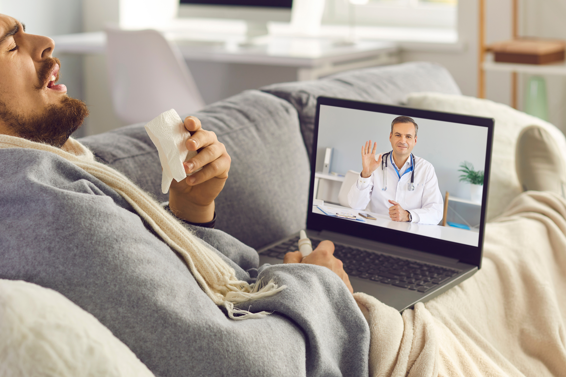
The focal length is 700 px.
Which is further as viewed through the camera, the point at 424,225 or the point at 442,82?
the point at 442,82

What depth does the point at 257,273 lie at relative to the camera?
1177 millimetres

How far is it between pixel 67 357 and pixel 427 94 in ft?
5.02

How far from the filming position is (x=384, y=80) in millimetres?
2076

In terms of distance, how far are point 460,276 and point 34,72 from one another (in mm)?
782

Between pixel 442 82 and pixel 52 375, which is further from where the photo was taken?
pixel 442 82

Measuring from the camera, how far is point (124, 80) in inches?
117

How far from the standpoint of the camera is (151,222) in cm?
95

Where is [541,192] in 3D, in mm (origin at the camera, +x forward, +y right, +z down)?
(1682, 607, 9)

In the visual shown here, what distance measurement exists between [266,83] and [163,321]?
247cm

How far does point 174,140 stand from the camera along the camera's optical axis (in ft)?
3.29

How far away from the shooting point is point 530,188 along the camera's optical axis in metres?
1.78

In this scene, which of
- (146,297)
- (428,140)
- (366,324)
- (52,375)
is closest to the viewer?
(52,375)

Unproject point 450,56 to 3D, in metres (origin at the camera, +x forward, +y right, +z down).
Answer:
(3.34, 0.78, -0.61)

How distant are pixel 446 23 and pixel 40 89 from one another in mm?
2846

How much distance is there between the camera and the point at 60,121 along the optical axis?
107cm

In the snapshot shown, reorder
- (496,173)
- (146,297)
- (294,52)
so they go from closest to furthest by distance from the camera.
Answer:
(146,297), (496,173), (294,52)

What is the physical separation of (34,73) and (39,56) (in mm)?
30

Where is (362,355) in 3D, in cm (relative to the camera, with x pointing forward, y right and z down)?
(97, 11, 23)

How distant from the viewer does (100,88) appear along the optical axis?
152 inches

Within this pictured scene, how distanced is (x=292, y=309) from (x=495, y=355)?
0.43m

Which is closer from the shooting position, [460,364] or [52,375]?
[52,375]

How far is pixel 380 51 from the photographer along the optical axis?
3.24 metres
